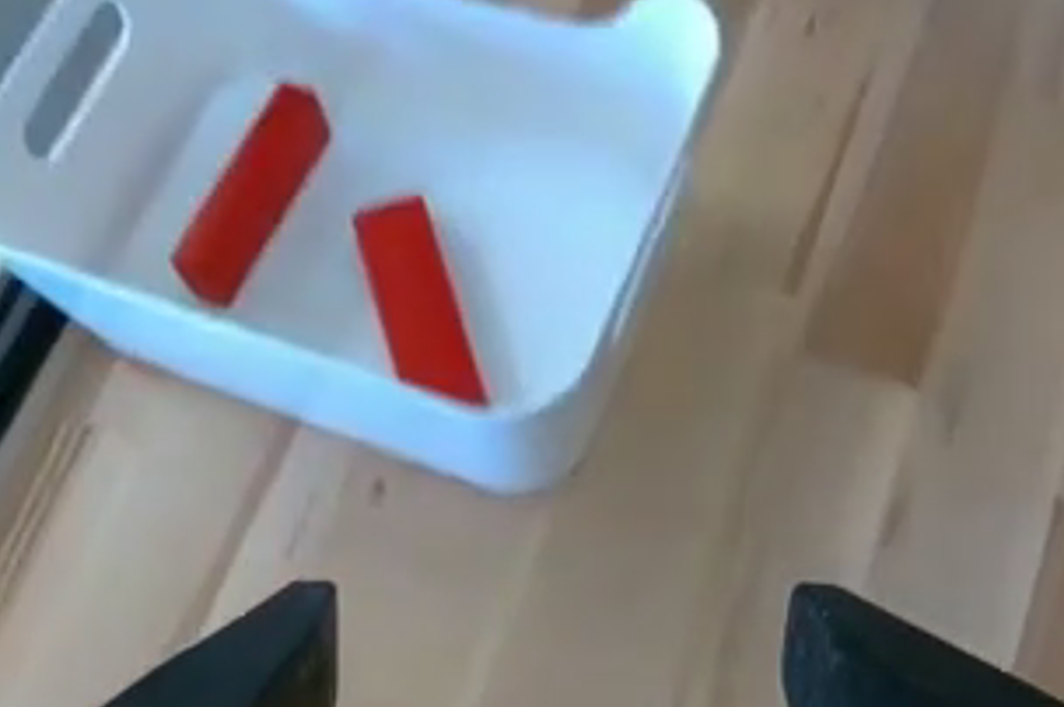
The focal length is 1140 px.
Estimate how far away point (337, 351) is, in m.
0.369
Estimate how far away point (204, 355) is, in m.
0.331
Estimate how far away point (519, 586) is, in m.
0.336
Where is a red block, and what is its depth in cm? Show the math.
Pixel: (253, 190)
Edges: (194, 291), (313, 97)
Size in pixels = sqrt((313 - 194)^2 + (291 - 97)^2) = 228 px
True size ≈ 7.8 cm
Distance = focal length * true size / size in pixels = 1140 * 7.8 / 228 = 39.0 cm
